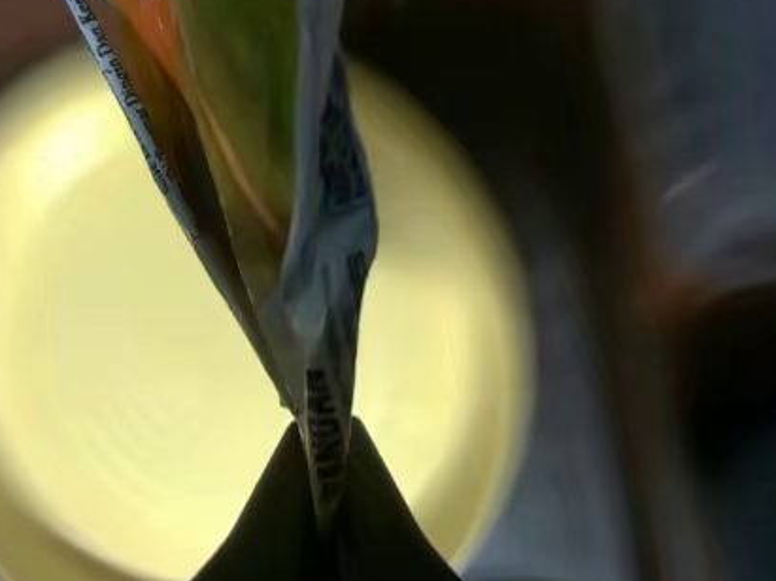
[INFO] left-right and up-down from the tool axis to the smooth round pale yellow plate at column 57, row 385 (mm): left 81, then down 48
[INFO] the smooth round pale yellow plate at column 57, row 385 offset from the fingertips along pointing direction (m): 0.08
